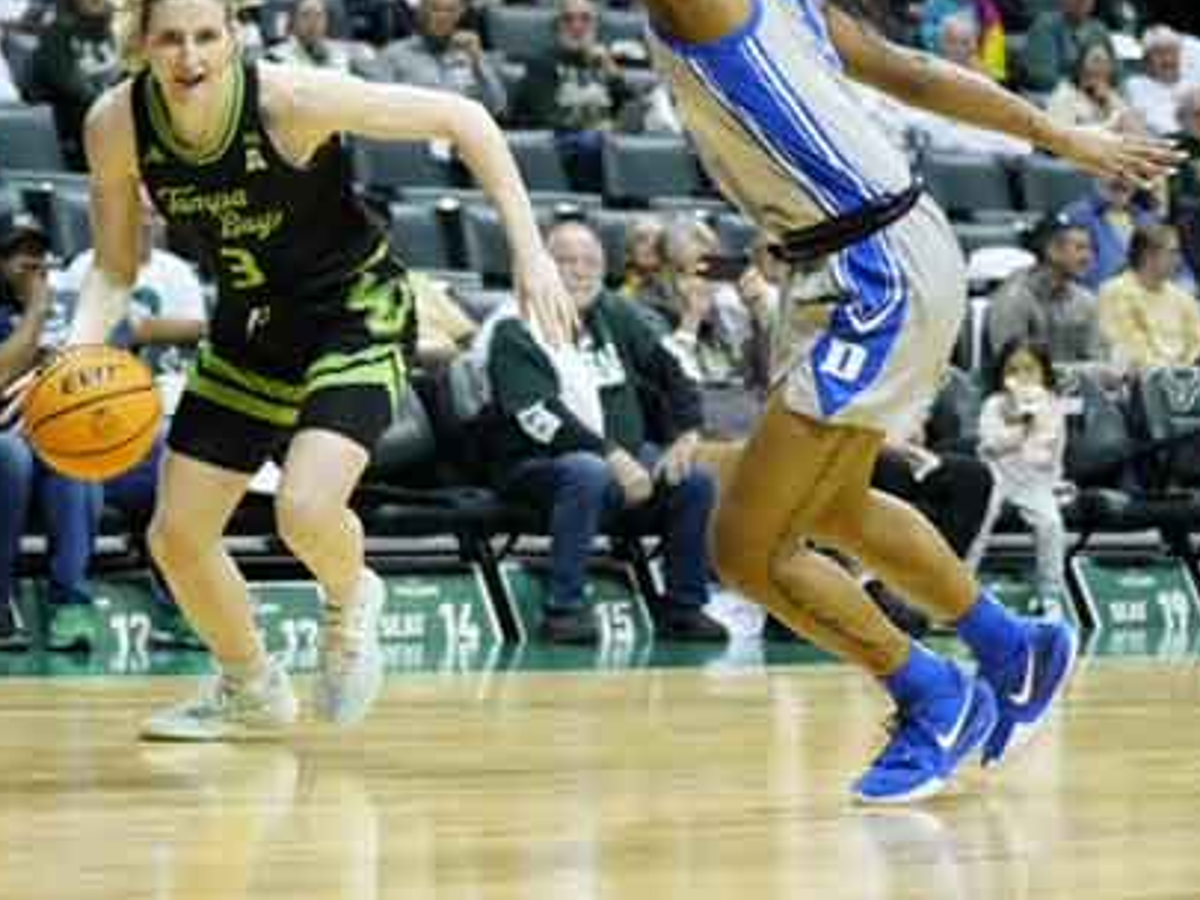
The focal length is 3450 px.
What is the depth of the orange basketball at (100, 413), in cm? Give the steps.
Edge pixels: (19, 411), (164, 411)
Physical size ~ 30.6 cm
Size in pixels = 164 - 19 = 145 px
Depth = focal length * physical size / size in pixels = 3450 * 30.6 / 145 = 728.1 cm
